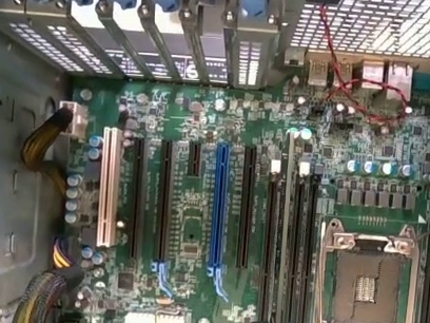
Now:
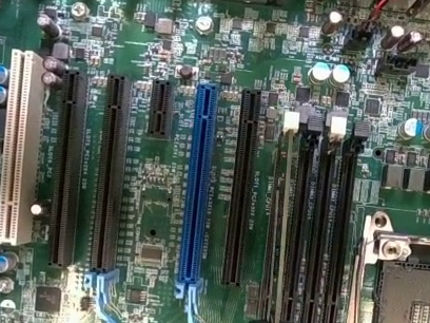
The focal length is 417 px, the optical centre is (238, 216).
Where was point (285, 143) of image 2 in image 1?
[272, 178]
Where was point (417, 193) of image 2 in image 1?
[358, 206]
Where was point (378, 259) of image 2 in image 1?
[334, 248]
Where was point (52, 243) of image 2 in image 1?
[130, 244]
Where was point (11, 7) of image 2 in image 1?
[98, 98]
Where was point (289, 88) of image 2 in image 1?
[274, 142]
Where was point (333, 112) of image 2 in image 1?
[302, 157]
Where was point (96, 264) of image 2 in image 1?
[158, 257]
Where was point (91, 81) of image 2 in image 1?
[149, 142]
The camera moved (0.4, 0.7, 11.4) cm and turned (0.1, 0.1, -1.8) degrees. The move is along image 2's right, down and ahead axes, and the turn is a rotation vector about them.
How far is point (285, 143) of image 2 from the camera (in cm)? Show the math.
In image 1: (272, 178)
Lens distortion: small
Corrected for the turn = (272, 178) rotated by (-0.1, -0.1, 1.8) degrees = (272, 180)
Parallax in y = 180 - 143 = 37 px
Pixels from centre = 180 - 216 = -36 px
Depth = (focal length * move down - pixels from centre * move ahead) / parallax = (417 * 0.7 - (-36) * 11.4) / 37 = (291.9 - (-410.4)) / 37 = 702.3 / 37 = 19.0 cm
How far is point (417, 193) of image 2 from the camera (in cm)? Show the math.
In image 1: (358, 206)
Lens distortion: small
Corrected for the turn = (358, 206) rotated by (-0.1, -0.1, 1.8) degrees = (357, 210)
Parallax in x = 357 - 417 = -60 px
Pixels from centre = 357 - 238 = 119 px
Depth = (focal length * move right - pixels from centre * move ahead) / parallax = (417 * 0.4 - 119 * 11.4) / (-60) = (166.8 - 1356.6) / (-60) = -1189.8 / (-60) = 19.8 cm
